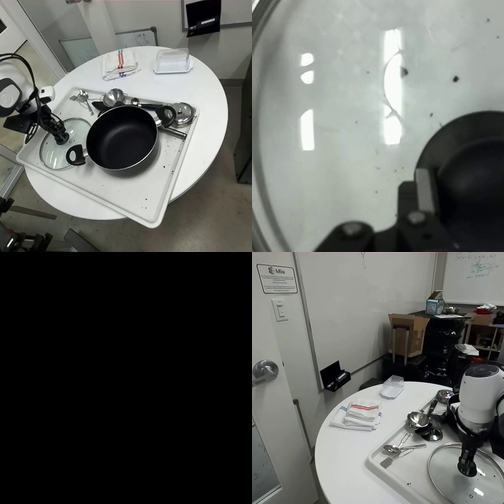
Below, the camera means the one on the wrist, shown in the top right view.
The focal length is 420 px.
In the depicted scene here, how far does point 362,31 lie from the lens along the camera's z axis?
0.213 m

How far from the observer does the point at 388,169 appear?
0.224m

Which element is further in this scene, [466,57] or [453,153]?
[466,57]

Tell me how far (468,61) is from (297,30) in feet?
0.291

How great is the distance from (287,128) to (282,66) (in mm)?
33

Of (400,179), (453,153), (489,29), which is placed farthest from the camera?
(400,179)

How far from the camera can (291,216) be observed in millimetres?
242

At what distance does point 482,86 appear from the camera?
0.676ft

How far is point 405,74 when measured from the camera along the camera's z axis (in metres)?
0.213

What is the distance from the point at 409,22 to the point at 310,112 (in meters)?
0.071

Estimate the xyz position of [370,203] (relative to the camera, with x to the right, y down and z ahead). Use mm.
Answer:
(-4, 43, 229)

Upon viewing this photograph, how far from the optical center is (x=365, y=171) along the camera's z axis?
22.7cm

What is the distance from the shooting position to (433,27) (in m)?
0.206

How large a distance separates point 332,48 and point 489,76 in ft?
0.264

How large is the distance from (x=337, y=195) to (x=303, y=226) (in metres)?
0.029

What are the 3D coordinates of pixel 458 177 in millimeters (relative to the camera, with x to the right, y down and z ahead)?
(30, 19, 151)

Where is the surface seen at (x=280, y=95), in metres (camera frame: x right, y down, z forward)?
(-0.052, -0.016, 0.231)

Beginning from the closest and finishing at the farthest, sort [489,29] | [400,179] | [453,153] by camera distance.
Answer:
[453,153], [489,29], [400,179]

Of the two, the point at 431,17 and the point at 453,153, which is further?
the point at 431,17

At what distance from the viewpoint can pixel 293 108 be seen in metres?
0.231

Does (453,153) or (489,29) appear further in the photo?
(489,29)

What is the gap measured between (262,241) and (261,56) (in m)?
0.101

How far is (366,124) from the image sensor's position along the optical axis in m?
0.222
